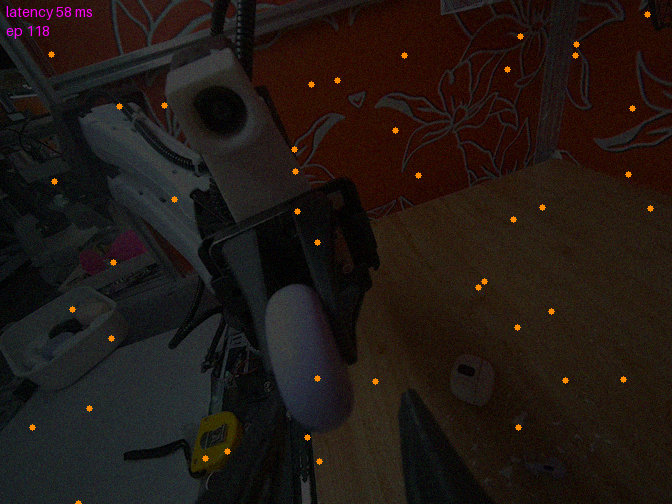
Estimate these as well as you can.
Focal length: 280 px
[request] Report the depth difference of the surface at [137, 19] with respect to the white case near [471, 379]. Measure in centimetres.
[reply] 17.1
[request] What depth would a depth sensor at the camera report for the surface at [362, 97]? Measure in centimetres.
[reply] 62.0
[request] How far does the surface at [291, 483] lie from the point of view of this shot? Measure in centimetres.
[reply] 31.4
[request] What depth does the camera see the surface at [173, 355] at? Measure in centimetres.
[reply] 51.5
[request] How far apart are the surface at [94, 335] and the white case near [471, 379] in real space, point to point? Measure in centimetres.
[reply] 63.3
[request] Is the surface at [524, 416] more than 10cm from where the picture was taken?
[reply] Yep.
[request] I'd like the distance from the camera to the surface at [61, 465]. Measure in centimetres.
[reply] 40.6
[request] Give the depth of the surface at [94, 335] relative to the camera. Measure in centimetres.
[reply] 53.3
